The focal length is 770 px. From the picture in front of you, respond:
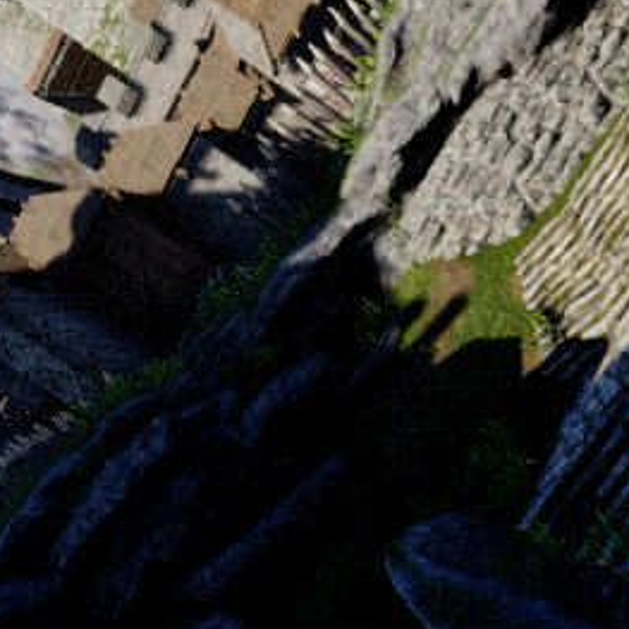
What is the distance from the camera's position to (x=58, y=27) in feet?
167

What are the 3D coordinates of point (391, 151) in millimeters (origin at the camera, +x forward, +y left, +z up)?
(16963, -1731, 3318)

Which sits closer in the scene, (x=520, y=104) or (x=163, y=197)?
(x=520, y=104)

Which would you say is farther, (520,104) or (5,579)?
(520,104)

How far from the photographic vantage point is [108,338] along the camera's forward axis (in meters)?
23.5

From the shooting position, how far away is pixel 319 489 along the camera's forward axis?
44.7 feet

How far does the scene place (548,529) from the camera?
337 inches

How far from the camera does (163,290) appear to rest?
80.1 ft

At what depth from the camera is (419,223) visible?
1686 cm

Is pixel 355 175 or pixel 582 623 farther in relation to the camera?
pixel 355 175

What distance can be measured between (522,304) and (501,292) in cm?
69

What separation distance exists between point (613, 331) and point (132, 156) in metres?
20.7

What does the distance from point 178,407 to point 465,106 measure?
8782mm

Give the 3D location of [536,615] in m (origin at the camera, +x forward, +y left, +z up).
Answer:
(7.72, -2.43, -3.29)

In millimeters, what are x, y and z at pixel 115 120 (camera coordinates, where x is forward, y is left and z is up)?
(43910, 9796, 9500)

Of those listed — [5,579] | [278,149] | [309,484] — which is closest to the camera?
[5,579]

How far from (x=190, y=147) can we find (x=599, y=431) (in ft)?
67.4

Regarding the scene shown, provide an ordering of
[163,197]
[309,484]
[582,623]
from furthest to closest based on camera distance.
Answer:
1. [163,197]
2. [309,484]
3. [582,623]

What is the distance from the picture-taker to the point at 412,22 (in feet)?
57.8

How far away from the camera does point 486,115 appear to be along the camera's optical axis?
16.6m

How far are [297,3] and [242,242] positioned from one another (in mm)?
7391

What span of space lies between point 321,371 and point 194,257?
967 cm

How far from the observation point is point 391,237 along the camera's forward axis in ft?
56.3
